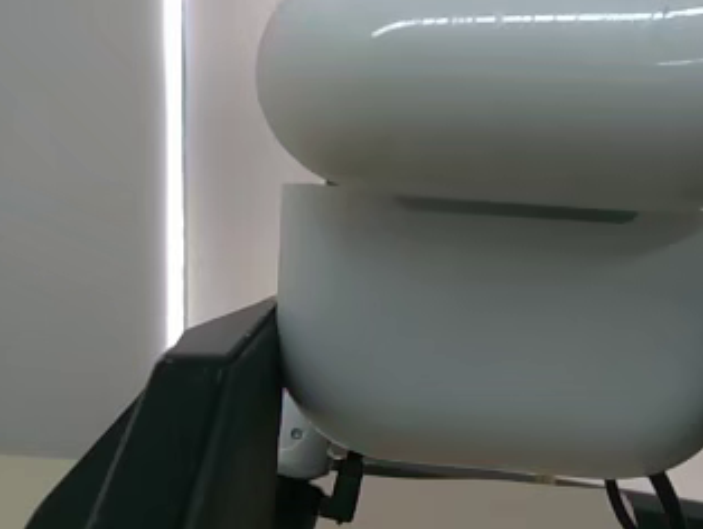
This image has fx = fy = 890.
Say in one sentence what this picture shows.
A close-up of a smooth white object with rounded edges, with a dark angular part against its left side.
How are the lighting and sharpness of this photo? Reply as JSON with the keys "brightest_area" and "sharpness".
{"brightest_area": "vertical strip on the left", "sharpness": "somewhat soft"}
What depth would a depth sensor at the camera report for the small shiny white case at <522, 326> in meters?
The small shiny white case at <522, 326> sits about 0.089 m away.
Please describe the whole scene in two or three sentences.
A smooth white form with a rounded upper part and a rounded lower part fills much of the right side. A dark angular piece rises from the lower left, and some black cables show near the bottom. Behind them are plain pale surfaces with a bright vertical strip on the left.
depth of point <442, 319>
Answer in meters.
0.091 m.
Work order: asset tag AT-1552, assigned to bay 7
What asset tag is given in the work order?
AT-1552
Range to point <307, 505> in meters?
Roughly 0.334 m.
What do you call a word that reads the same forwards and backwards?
It is called a palindrome.
